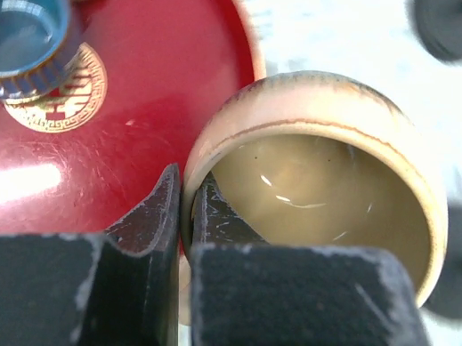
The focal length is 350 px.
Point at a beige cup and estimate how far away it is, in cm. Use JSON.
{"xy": [317, 159], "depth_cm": 16.6}
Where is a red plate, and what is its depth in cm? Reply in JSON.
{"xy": [168, 34], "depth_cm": 27.6}
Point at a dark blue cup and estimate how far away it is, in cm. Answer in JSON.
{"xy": [2, 30], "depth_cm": 23.2}
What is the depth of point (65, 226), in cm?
24.1
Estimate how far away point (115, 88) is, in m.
0.260
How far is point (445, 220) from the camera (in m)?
0.105
